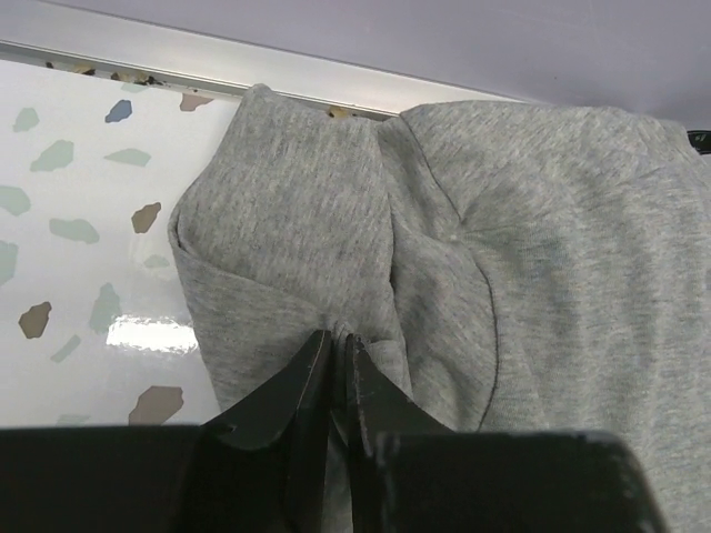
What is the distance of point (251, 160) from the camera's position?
0.152m

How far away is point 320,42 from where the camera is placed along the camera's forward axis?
180 millimetres

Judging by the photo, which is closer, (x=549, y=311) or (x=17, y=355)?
(x=17, y=355)

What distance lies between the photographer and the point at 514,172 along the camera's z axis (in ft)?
0.523

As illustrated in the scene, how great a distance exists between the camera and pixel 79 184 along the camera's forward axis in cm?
15.0

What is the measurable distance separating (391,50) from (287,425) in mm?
163

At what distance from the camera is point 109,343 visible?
0.146 m

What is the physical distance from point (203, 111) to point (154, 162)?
2.7 centimetres

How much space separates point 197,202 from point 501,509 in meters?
0.138

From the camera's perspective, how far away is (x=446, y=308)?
0.497ft

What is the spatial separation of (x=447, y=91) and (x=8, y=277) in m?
0.187

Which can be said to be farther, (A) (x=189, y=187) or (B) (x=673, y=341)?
(B) (x=673, y=341)

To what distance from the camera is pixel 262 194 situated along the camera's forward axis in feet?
0.488

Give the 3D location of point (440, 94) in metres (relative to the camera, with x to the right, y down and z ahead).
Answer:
(0.036, -0.080, 0.198)

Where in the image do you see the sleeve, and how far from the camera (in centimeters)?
(301, 255), 14.7 centimeters

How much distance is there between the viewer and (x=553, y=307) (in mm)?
167

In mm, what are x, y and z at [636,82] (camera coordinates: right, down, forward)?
(122, -83, 190)

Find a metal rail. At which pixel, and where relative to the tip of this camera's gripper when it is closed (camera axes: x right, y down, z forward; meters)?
(222, 62), offset (-0.051, -0.112, 0.033)

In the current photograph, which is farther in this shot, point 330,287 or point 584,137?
point 584,137
